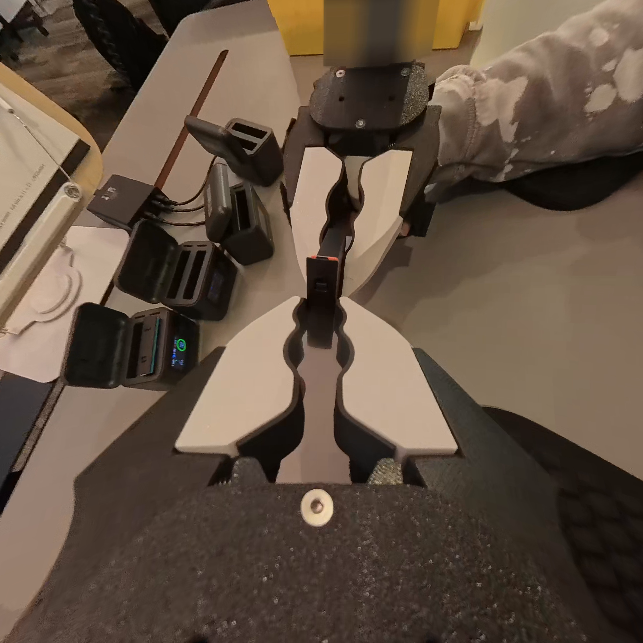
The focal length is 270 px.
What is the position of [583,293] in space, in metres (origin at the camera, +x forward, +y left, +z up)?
(0.232, -0.226, 0.024)

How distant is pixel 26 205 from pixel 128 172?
233mm

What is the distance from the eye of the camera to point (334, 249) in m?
0.14

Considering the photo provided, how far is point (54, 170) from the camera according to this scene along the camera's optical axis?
0.892ft

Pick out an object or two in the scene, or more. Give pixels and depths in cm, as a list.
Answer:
- black battery (320, 313): 13.8 cm

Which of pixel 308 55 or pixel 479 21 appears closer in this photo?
pixel 479 21

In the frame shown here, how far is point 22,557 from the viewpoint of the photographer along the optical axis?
269 millimetres

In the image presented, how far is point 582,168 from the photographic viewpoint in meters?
0.25

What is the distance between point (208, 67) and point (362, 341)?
659 mm

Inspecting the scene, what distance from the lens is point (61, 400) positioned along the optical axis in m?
0.32

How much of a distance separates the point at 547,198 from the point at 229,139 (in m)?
0.32

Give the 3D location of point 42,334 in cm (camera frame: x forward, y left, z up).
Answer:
(36.0, 37.2, -1.8)

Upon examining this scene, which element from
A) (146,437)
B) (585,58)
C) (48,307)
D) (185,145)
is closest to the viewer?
(146,437)

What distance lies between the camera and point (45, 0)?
3148 mm

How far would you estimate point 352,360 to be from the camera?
0.293 feet

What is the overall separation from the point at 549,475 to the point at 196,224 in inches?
17.32

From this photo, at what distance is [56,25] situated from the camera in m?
2.81

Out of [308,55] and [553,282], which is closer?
[553,282]
